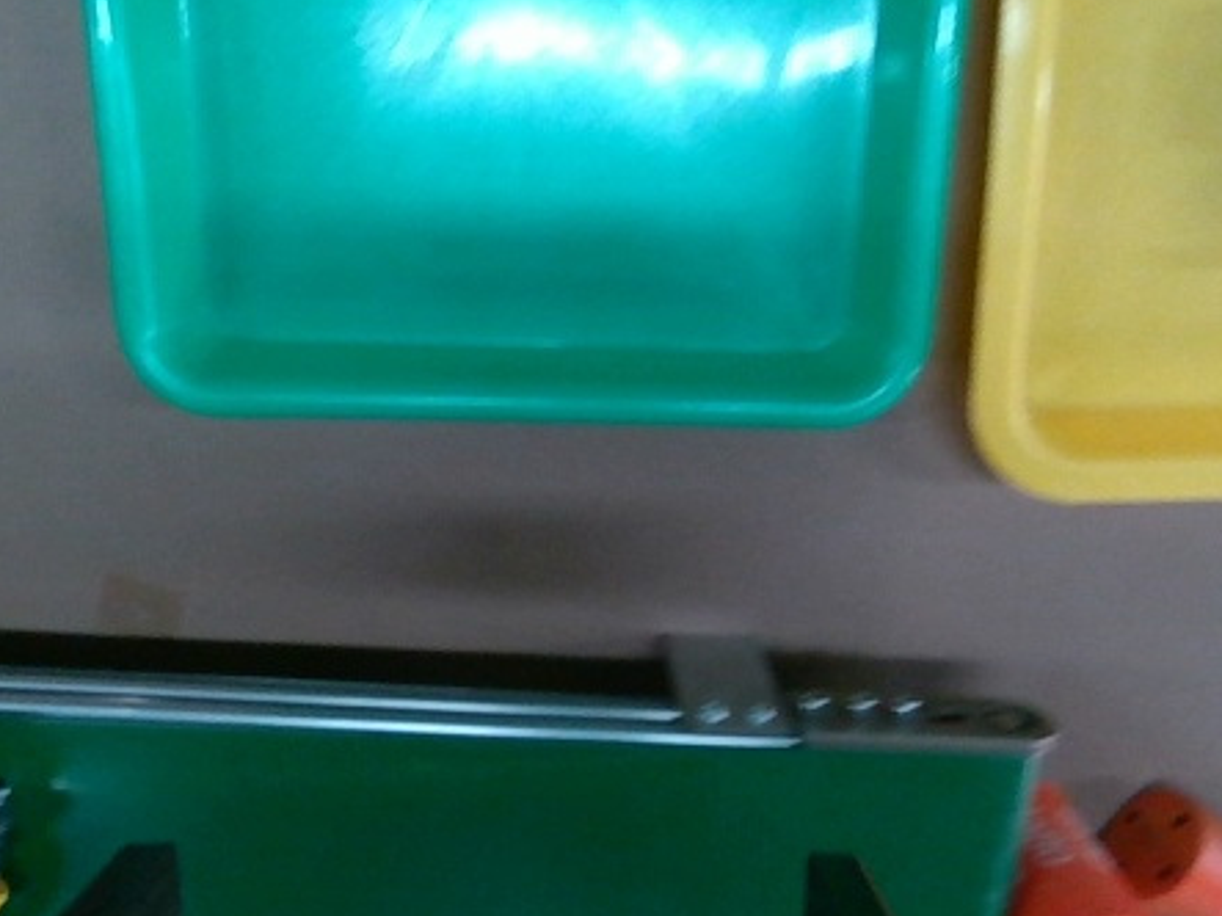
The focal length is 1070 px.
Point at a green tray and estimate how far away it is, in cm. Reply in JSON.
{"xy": [544, 120], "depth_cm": 33.2}
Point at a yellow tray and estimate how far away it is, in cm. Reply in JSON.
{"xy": [1157, 362], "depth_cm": 35.3}
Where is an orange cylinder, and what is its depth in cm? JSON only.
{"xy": [1206, 878], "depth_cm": 37.2}
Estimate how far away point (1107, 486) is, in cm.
33.9
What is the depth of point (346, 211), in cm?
34.1
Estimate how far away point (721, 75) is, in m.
0.327
